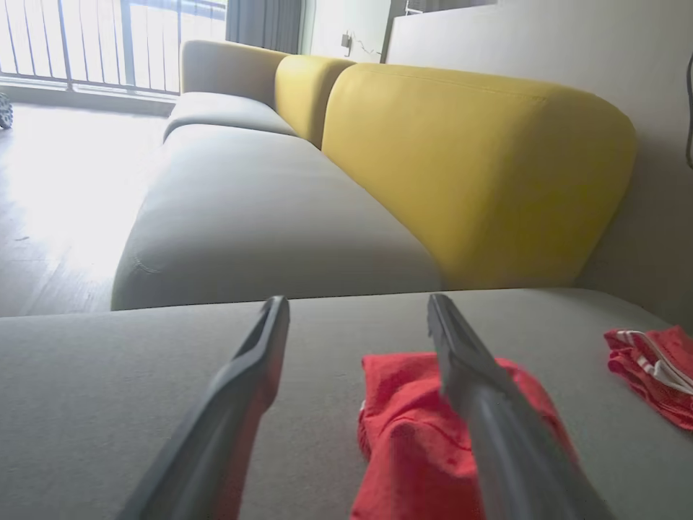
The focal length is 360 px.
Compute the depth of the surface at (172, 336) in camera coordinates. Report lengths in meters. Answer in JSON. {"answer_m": 0.34}
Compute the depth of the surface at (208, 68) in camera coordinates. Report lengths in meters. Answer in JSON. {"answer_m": 2.22}
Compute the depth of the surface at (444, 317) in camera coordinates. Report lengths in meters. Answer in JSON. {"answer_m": 0.09}
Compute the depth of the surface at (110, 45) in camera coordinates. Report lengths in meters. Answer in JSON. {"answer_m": 2.69}
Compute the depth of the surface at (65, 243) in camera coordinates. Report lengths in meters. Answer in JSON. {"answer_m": 1.10}
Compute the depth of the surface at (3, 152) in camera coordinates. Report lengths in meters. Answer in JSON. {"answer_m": 1.66}
